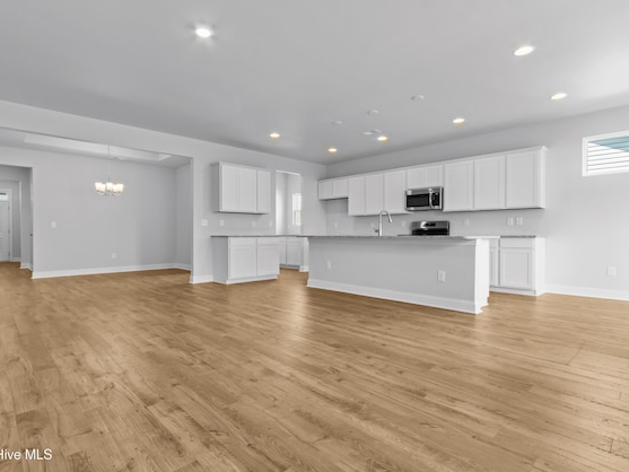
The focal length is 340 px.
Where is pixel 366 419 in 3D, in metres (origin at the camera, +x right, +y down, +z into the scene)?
(0.26, 0.92, 1.72)

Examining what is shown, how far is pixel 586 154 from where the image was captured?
17.0 ft

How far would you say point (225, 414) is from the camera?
5.74 ft

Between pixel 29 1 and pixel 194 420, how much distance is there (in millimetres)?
3250

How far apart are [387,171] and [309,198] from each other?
2.22 meters

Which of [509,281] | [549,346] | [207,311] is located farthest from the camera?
[509,281]

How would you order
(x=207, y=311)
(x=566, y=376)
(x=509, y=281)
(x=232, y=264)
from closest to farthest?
(x=566, y=376) < (x=207, y=311) < (x=509, y=281) < (x=232, y=264)

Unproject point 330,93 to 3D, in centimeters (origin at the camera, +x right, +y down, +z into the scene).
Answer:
(20, -182, 433)

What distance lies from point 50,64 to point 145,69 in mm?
946

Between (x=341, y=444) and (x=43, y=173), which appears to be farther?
(x=43, y=173)

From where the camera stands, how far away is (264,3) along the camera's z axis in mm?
2629

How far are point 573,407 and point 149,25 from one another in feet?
13.2

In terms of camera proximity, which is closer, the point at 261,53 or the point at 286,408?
the point at 286,408

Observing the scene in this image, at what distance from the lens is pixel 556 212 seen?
17.7 ft

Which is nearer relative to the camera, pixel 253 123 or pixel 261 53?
pixel 261 53

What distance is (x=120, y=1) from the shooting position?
258 cm

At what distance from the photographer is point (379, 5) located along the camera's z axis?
2638 millimetres

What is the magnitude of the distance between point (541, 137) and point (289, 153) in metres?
4.70

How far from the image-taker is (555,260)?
545cm

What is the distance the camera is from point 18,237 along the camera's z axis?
1023 centimetres

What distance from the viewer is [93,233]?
790 centimetres

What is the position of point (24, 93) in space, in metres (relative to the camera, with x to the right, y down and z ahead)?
(-3.64, -1.79, 4.22)

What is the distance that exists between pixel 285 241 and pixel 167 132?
4184 mm
